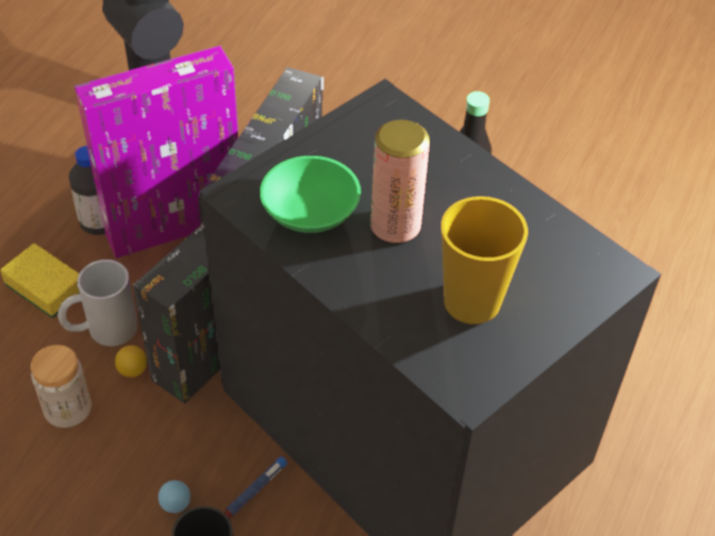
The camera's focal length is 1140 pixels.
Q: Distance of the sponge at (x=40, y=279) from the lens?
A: About 1.61 m.
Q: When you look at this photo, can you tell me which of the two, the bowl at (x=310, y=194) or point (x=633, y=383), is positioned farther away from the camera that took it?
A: Point (x=633, y=383).
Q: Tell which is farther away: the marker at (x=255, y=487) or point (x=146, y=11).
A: Point (x=146, y=11).
